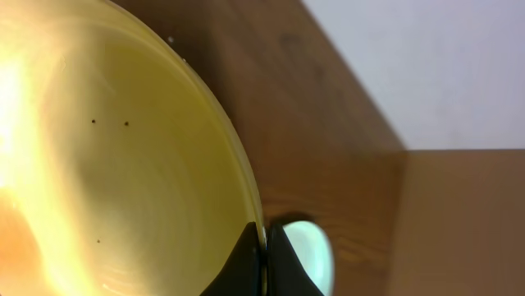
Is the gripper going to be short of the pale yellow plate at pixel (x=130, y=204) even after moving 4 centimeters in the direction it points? nope
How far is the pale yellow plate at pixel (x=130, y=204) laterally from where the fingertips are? It's 5.6 centimeters left.
